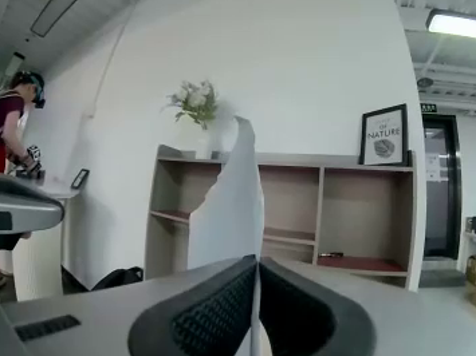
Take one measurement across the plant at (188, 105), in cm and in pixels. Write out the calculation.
Physical size ~ 18.8 cm
Edges: (169, 105), (216, 105)
Apparent size = 216 - 169 = 47 px
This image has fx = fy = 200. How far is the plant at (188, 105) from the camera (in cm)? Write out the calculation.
Depth = focal length * physical size / apparent size = 200 * 18.8 / 47 = 80.0 cm
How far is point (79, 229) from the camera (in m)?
1.119
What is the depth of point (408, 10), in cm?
149.2
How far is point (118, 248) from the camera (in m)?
0.953
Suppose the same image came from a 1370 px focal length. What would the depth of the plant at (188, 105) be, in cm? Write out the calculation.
Depth = focal length * physical size / apparent size = 1370 * 18.8 / 47 = 548.0 cm
